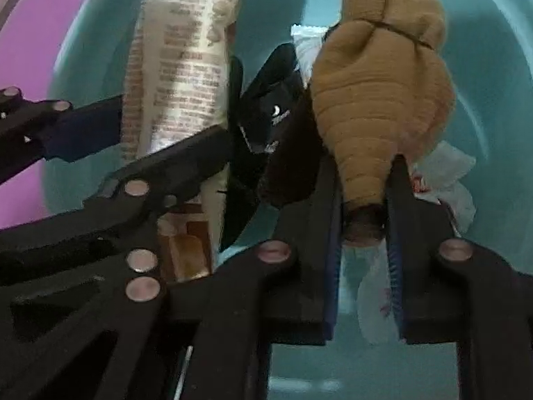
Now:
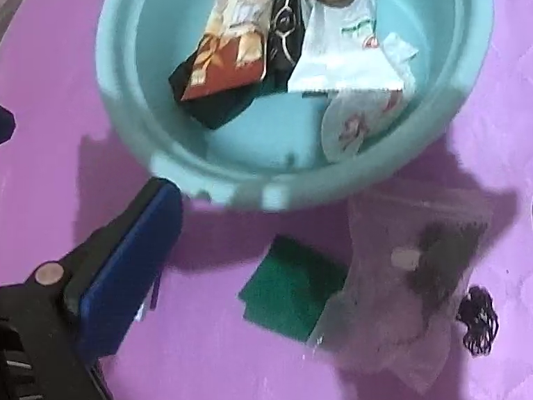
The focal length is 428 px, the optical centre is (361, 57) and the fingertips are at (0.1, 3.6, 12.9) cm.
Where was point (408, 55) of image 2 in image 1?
[463, 171]
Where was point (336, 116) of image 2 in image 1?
[378, 284]
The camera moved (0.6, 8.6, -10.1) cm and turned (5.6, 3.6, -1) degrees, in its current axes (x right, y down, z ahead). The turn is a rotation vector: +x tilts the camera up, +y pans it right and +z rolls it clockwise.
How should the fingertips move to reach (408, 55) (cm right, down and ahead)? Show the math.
In image 1: (463, 171)
Lens distortion: small
Corrected for the turn = (463, 171) rotated by (-5.6, -3.6, 1) degrees = (435, 217)
Shift in y = 217 - 55 = 162 px
Pixels from centre = 217 - 57 = 160 px
Depth = (focal length · move down - pixels from centre · move ahead) / shift = (428 · 8.6 - 160 · (-10.1)) / 162 = (3680.8 - (-1616)) / 162 = 5296.8 / 162 = 32.7 cm
Right of the camera = (x - centre x) · depth / focal length = (408 - 361) · 32.7 / 428 = 3.6 cm
Down from the camera = (y - centre y) · depth / focal length = (55 - 57) · 32.7 / 428 = -0.2 cm
From the fingertips = (right, down, depth) - fingertips = (3.6, -0.2, 32.7) - (0.1, 3.6, 12.9) = (3.5, -3.8, 19.8) cm
Is that point where the fingertips would close? no
